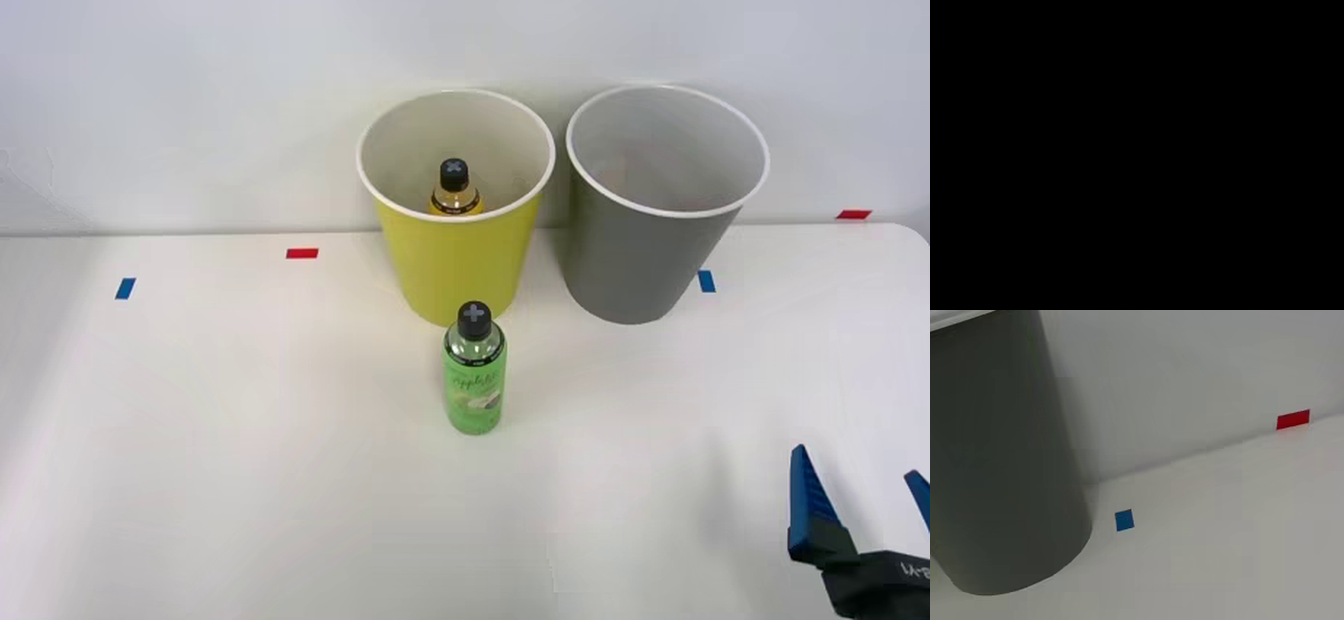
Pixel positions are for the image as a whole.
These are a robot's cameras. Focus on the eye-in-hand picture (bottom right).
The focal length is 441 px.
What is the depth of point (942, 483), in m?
0.336
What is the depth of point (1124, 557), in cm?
41.6
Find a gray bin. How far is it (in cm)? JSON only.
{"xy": [985, 465], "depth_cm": 33.9}
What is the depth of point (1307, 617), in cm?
31.1
